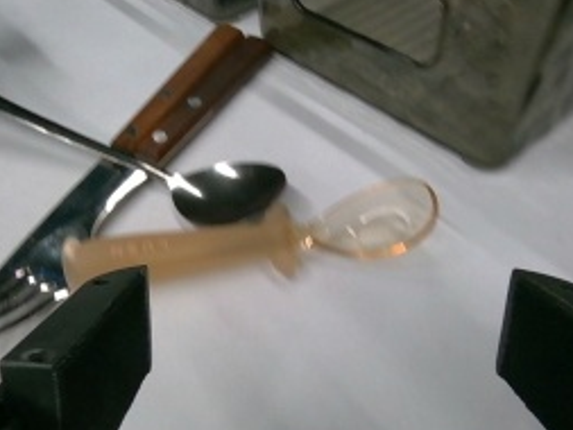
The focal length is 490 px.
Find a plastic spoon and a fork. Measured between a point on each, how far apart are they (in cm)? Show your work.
Plastic spoon: at (377, 222), depth ≈ 18.3 cm
Fork: at (23, 286), depth ≈ 17.6 cm
Offset across the image ≈ 13.0 cm
Depth offset = 18.3 - 17.6 = 0.7 cm
Total distance = sqrt(offset across the image^2 + depth offset^2) = sqrt(13.0^2 + 0.7^2) = 13.0 cm
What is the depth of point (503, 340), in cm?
9.7
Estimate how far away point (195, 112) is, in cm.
22.0
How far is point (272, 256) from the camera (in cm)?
17.2
